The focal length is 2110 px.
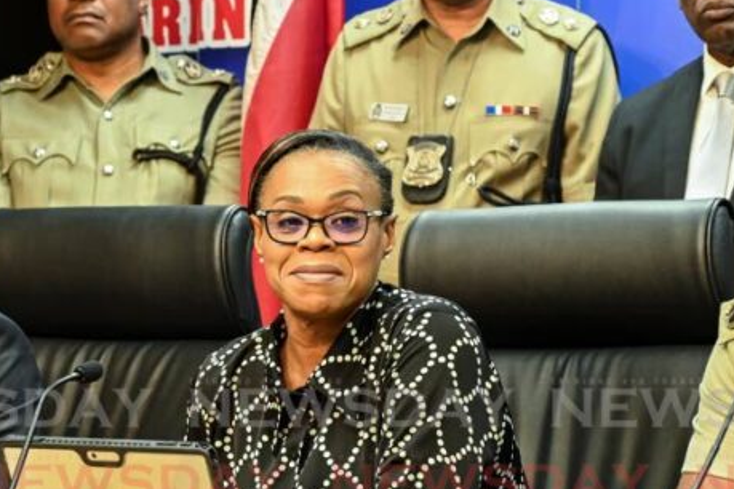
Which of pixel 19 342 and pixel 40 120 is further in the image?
pixel 40 120

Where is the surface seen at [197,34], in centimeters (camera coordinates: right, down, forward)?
(-46, -57, 575)

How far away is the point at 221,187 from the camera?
185 inches

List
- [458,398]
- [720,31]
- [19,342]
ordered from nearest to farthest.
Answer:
[458,398] < [19,342] < [720,31]

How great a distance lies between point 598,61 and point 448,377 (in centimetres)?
180

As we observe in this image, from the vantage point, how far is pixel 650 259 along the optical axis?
119 inches

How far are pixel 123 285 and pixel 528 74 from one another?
1115 mm

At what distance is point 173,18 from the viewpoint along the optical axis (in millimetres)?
5803

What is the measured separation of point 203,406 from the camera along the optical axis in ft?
9.66

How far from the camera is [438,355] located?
9.06 feet

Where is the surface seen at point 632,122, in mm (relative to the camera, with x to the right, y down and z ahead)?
(522, -240, 4144)

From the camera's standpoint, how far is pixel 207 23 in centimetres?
574

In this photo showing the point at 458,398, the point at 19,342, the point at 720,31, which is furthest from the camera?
the point at 720,31

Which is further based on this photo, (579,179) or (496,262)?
(579,179)

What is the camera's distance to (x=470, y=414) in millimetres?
2730

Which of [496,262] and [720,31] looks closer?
[496,262]

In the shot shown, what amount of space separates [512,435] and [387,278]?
1.25m

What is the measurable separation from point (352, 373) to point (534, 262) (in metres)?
0.41

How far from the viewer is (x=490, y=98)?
436cm

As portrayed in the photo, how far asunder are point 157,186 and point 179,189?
0.05 metres

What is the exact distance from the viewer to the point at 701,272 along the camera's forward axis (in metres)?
2.98

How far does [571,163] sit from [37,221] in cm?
115

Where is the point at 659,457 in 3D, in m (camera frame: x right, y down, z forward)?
(0.43, 0.31, 3.07)
